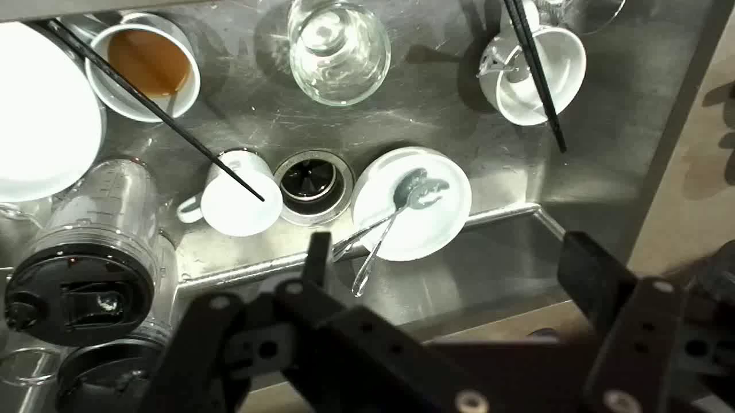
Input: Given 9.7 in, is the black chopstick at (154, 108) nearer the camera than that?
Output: no
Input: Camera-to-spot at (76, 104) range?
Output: 16.0 in
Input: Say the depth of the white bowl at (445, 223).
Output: 25.4 in
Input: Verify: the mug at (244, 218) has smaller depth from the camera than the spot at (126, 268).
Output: no
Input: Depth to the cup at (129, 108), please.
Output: 17.3 in
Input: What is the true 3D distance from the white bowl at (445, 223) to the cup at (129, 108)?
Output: 17.3 in
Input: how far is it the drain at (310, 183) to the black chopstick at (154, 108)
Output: 9.9 in
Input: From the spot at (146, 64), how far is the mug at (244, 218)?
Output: 8.0 in
